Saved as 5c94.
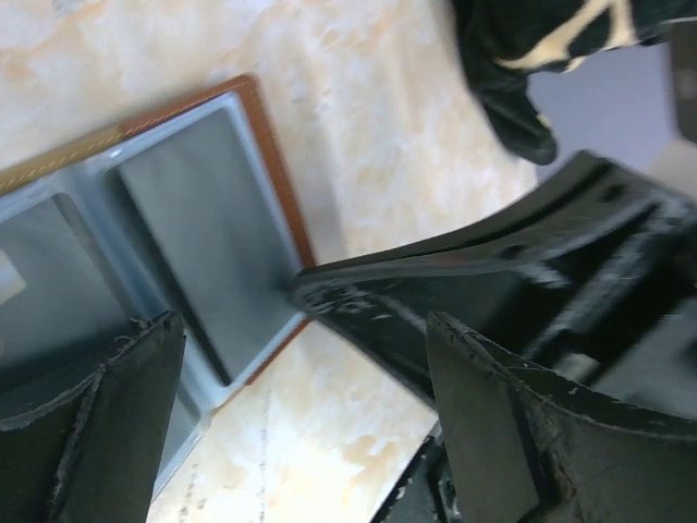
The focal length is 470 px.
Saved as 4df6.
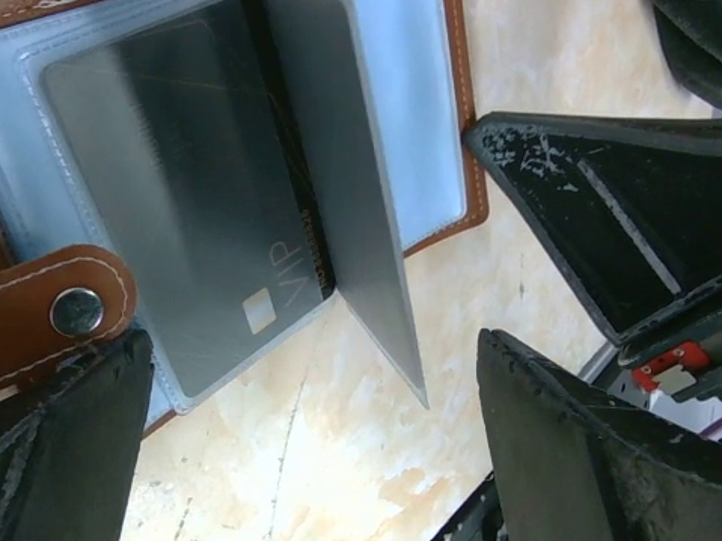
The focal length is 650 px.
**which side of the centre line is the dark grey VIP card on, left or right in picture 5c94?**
left

